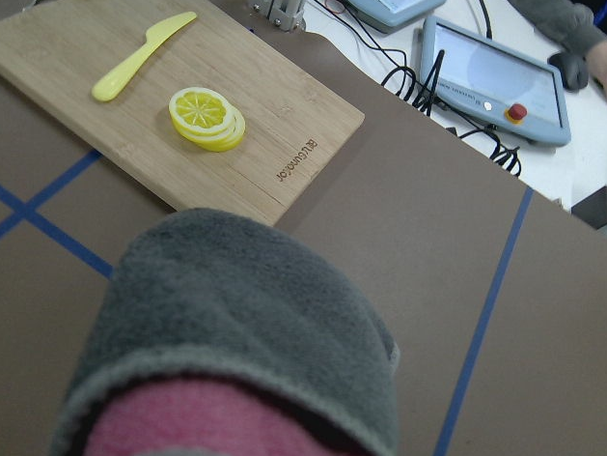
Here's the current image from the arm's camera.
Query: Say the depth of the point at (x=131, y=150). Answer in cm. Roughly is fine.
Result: 40 cm.
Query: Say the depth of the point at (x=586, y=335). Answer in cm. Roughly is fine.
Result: 48 cm.
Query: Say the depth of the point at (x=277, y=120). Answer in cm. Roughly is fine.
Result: 47 cm.
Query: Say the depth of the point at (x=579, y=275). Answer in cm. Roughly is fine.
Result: 52 cm.
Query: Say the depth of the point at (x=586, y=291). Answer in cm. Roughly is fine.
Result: 51 cm.
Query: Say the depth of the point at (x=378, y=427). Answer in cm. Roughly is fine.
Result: 12 cm.
